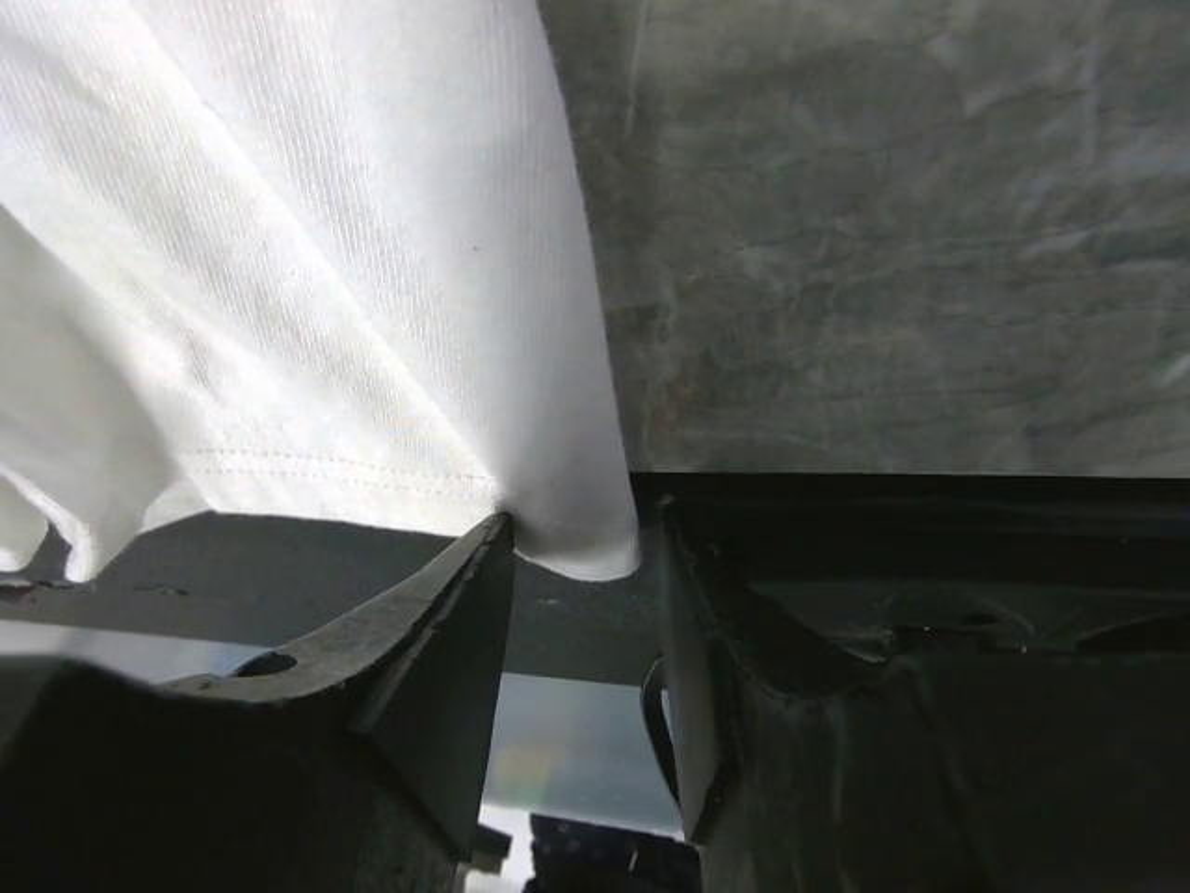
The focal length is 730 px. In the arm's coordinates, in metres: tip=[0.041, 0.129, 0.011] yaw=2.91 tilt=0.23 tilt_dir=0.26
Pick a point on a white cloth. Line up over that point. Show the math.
White cloth: pixel (300, 293)
Spot straight below the gripper: (583, 533)
Offset right in the image ≈ -0.039 m
Offset up in the image ≈ 0.061 m
Image right, in the arm's axes = (cos(yaw), sin(yaw)) = (cos(2.91), sin(2.91)) = (-0.973, 0.230)
Image up, in the arm's axes = (-sin(yaw), cos(yaw)) = (-0.230, -0.973)
Move = offset right × image right + offset up × image up = -0.039 × (-0.973, 0.230) + 0.061 × (-0.230, -0.973) = (0.024, -0.068) m
Goal = tip + move = (0.041, 0.129) + (0.024, -0.068) = (0.065, 0.061) m
Length of the move = √(0.024² + (-0.068)²) = 0.072 m
Lined up before the move (within 0.02 m)? 0.072 ≥ 0.02, so no
